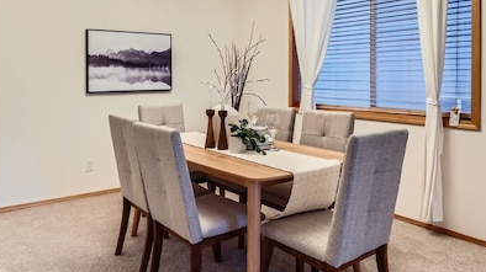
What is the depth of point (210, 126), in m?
2.678
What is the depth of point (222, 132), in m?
2.619
